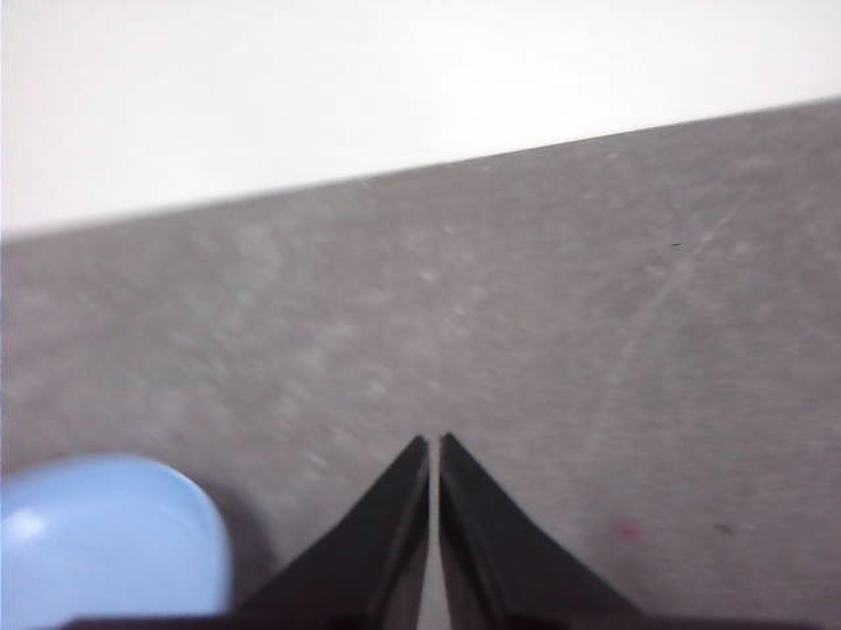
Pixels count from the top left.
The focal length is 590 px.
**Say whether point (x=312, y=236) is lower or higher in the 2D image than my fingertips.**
higher

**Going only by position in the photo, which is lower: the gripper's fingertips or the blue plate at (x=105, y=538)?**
the blue plate at (x=105, y=538)

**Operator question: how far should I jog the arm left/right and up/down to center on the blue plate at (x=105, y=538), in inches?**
left 6.4 in, down 5.5 in

